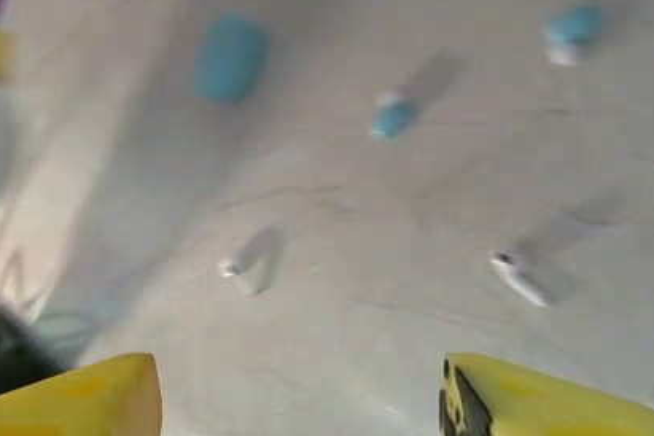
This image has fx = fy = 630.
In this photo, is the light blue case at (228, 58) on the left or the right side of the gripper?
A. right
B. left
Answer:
B.
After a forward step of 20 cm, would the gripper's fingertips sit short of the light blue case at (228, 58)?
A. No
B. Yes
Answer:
B.
